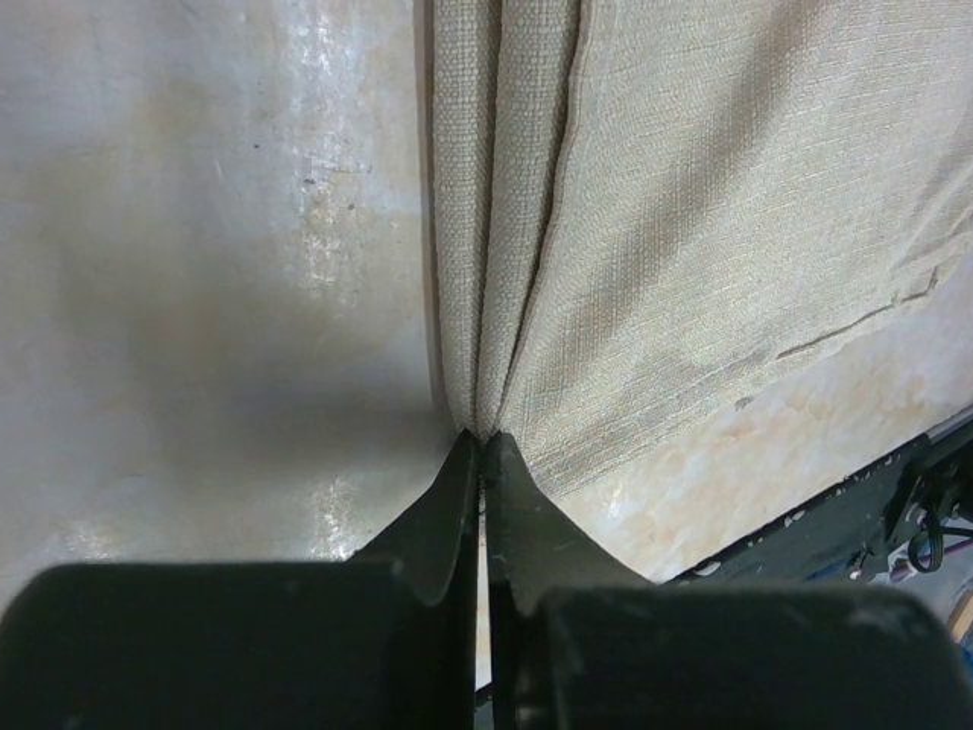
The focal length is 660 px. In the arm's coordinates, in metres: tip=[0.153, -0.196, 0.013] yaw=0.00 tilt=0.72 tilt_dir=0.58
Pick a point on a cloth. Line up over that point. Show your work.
Cloth: pixel (736, 212)
Going straight down, the gripper lands at: (472, 439)
Error right in the picture ≈ 0.081 m
Error up in the picture ≈ 0.042 m
Picture right, in the arm's axes = (cos(yaw), sin(yaw)) = (cos(0.00), sin(0.00)) = (1.000, 0.000)
Picture up, in the arm's axes = (-sin(yaw), cos(yaw)) = (0.000, 1.000)
Move = error right × picture right + error up × picture up = 0.081 × (1.000, 0.000) + 0.042 × (0.000, 1.000) = (0.081, 0.042) m
Goal = tip + move = (0.153, -0.196) + (0.081, 0.042) = (0.234, -0.154) m
Distance to move = √(0.081² + 0.042²) = 0.091 m
Lined up before moving (within 0.02 m)? 0.091 ≥ 0.02, so no
